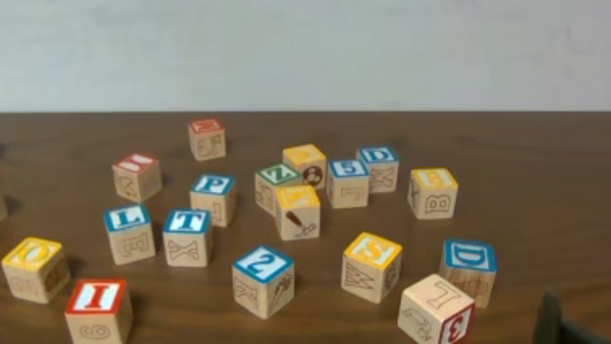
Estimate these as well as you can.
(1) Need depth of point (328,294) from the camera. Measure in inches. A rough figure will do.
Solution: About 14 inches.
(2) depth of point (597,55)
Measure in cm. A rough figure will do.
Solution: About 62 centimeters.
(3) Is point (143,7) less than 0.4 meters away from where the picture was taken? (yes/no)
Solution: No.
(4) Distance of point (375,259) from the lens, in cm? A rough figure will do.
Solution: About 34 centimeters.
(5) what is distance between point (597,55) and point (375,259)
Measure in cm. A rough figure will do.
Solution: About 43 centimeters.
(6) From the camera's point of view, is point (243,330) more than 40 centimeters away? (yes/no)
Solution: No.
